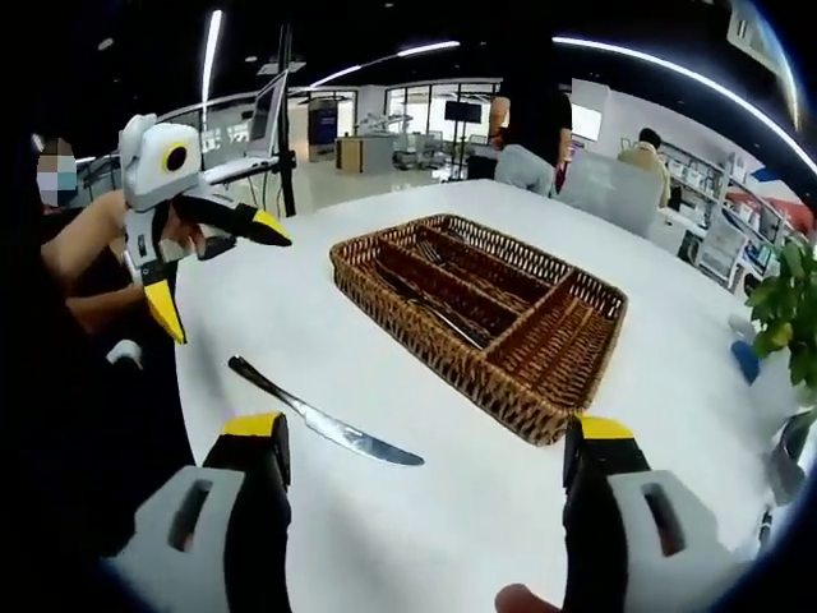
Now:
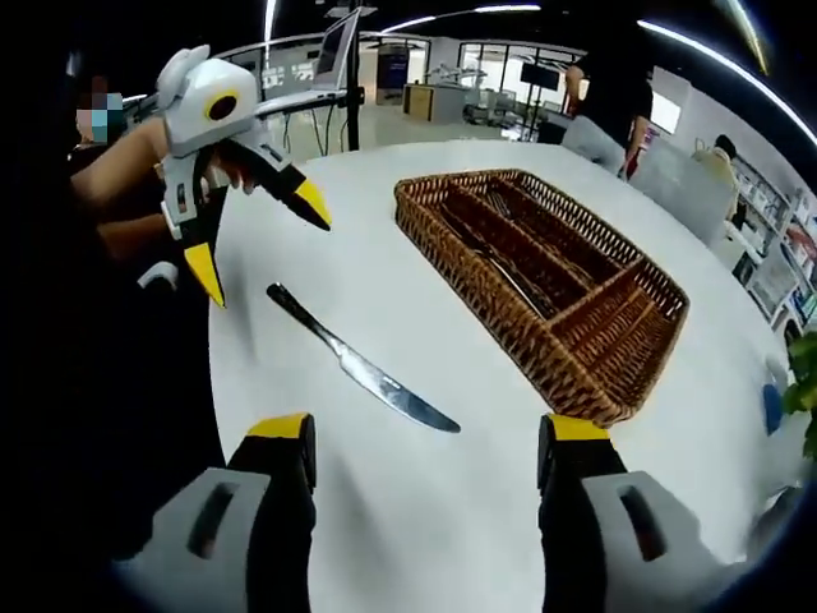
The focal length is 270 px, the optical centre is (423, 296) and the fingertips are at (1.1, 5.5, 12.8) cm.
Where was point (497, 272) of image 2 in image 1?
[432, 316]
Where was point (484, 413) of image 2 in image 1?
[443, 443]
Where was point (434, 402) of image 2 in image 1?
[395, 442]
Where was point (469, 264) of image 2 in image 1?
[403, 315]
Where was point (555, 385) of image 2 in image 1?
[503, 405]
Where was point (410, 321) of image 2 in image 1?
[360, 374]
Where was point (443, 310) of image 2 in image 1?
[387, 360]
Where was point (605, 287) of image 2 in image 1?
[537, 308]
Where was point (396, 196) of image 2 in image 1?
[332, 260]
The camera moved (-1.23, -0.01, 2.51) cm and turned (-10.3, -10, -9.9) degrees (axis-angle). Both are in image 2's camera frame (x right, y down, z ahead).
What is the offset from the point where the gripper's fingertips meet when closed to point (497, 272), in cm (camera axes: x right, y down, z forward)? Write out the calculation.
Same point in image 1: (432, 316)
Lens distortion: small
With the camera's turn undone = (432, 316) rotated by (10.3, 10, 9.9) degrees = (480, 273)
Shift in x = 480 - 497 = -17 px
Pixels from centre = 480 - 423 = 57 px
Depth = (focal length × move right - pixels from centre × move ahead) / shift = (270 × (-1.23) - 57 × 2.51) / (-17) = (-332.1 - 143.07) / (-17) = -475.17 / (-17) = 28.0 cm
Right of the camera ≈ 7.9 cm
Down from the camera ≈ -2.6 cm
From the fingertips = (right, down, depth) - fingertips = (7.9, -2.6, 28.0) - (1.1, 5.5, 12.8) = (6.8, -8.1, 15.2) cm
Between the fingers? no
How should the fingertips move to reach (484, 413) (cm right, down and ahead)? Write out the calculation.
Same point in image 1: (443, 443)
Lens distortion: too large to triangulate
Depth ≈ 18.3 cm
Right of the camera ≈ 4.5 cm
Down from the camera ≈ 8.6 cm
From the fingertips = (right, down, depth) - fingertips = (4.5, 8.6, 18.3) - (1.1, 5.5, 12.8) = (3.4, 3.1, 5.5) cm
Between the fingers? no
